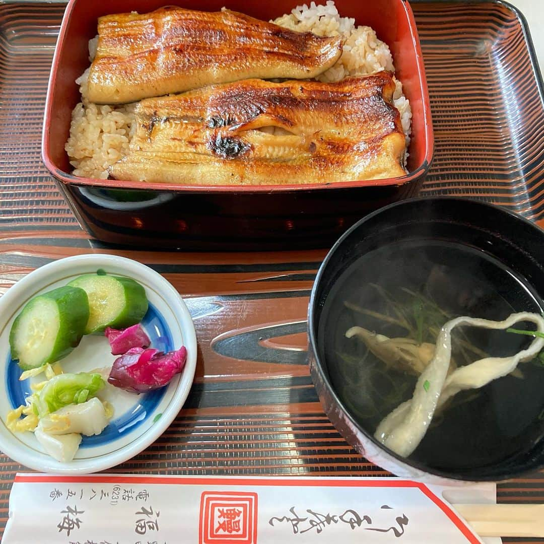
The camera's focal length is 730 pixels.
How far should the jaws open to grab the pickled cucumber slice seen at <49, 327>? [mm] About 27 mm.
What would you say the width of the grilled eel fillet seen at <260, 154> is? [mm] About 50 mm.
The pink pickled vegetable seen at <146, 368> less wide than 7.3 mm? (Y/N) N.
